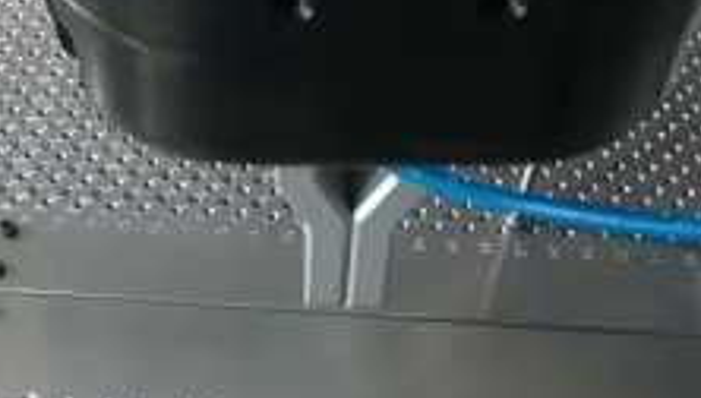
Question: Report the depth value at the surface at 121,184.
A. 16.0cm B. 59.4cm C. 30.9cm D. 8.3cm
Answer: B

Question: What distance is the surface at 667,251 from the camera at?
A. 27.1cm B. 129.4cm C. 59.2cm
Answer: C

Question: From this vantage point, how far off is the surface at 181,374?
A. 14.1cm B. 7.4cm C. 26.6cm D. 50.4cm
Answer: D

Question: Along the viewing direction, how far away is the surface at 535,304?
A. 34.8cm B. 55.6cm
Answer: B

Question: Say which is more distant from the camera: the surface at 4,374 or the surface at 23,168.
A. the surface at 4,374 B. the surface at 23,168
Answer: B

